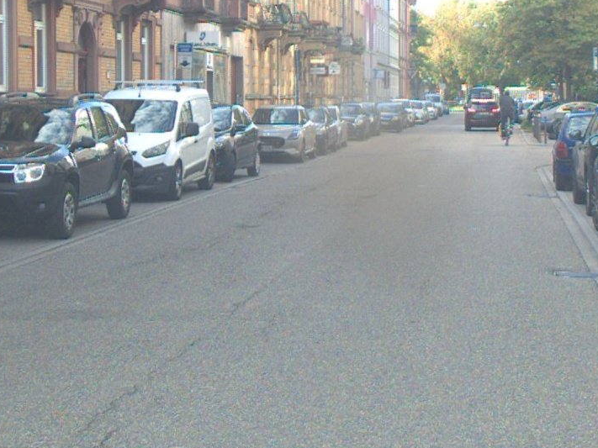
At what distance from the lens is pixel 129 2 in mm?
35106

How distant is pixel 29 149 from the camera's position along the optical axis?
16.3 metres

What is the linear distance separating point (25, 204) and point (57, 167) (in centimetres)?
56

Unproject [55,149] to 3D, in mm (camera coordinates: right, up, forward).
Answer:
(-2984, 865, 16513)

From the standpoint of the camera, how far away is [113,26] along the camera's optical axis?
35122 mm

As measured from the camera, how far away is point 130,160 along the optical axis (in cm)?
1911

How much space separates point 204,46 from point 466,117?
30.4 meters

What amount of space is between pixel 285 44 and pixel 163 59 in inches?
885

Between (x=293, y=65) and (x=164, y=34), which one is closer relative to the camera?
(x=164, y=34)

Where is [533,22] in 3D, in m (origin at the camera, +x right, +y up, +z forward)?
(11.54, 9.47, 67.12)

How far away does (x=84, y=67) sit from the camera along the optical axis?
33.9 m

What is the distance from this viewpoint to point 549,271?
1339cm

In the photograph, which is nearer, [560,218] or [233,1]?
[560,218]

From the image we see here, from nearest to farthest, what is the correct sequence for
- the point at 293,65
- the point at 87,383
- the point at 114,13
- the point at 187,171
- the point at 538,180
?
the point at 87,383, the point at 187,171, the point at 538,180, the point at 114,13, the point at 293,65

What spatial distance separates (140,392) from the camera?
7.59 m

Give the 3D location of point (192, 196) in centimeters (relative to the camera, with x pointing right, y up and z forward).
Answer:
(-181, 44, 2300)

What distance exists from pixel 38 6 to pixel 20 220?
50.2 feet

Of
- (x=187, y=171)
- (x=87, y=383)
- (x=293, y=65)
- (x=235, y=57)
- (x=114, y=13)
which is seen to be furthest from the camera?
(x=293, y=65)

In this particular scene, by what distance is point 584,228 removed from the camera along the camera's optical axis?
17829 mm

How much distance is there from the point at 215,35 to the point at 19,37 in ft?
50.0

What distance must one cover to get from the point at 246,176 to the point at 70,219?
12844mm

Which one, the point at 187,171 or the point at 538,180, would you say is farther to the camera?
the point at 538,180

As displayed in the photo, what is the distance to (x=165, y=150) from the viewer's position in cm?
2195
